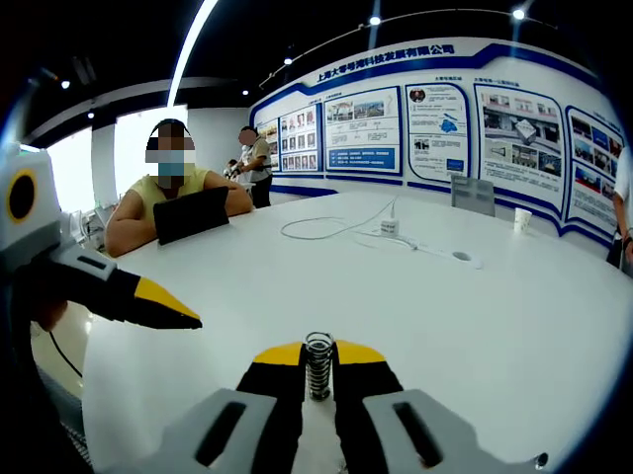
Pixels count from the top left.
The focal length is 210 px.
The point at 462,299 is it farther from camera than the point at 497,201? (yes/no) No.
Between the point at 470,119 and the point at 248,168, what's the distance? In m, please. 2.36
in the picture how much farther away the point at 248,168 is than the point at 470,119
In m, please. 0.83
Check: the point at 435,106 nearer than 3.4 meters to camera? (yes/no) Yes.
